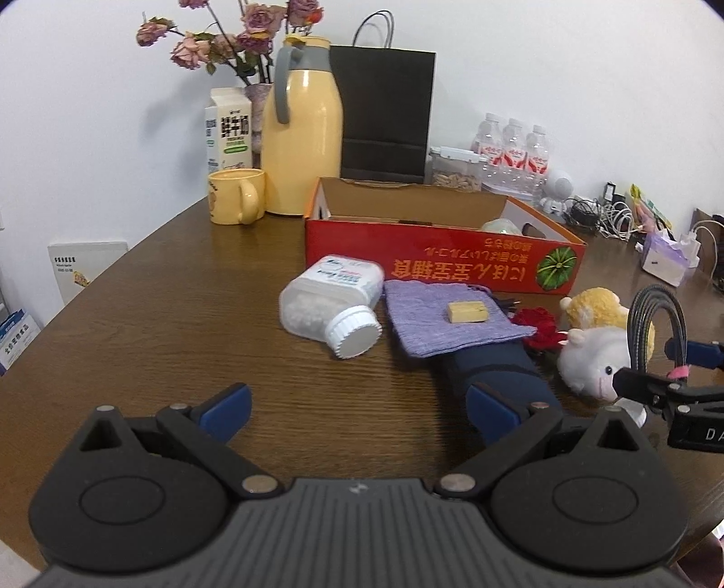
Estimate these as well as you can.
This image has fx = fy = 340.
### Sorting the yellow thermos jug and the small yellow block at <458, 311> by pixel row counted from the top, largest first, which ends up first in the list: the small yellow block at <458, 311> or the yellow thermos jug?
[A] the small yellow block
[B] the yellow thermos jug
[A]

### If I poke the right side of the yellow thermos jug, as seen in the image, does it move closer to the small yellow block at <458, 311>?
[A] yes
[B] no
[B]

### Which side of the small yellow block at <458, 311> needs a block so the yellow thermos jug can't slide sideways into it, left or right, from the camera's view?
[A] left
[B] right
[A]

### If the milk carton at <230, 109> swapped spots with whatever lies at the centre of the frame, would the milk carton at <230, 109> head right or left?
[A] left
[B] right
[B]

